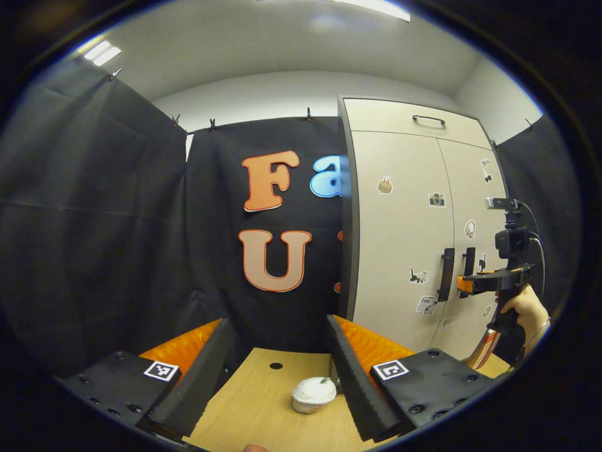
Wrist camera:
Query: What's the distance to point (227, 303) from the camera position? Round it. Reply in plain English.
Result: Roughly 40 in.
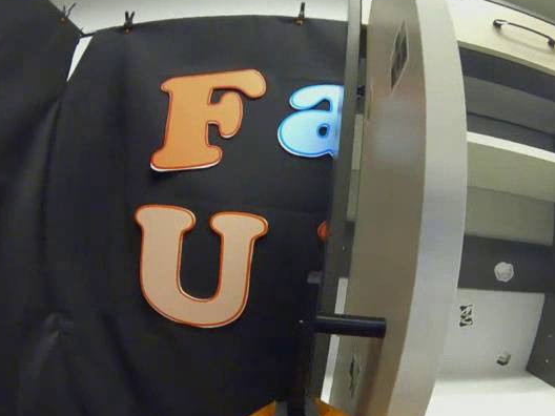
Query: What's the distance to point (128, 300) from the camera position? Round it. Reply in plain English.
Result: Roughly 14 in.
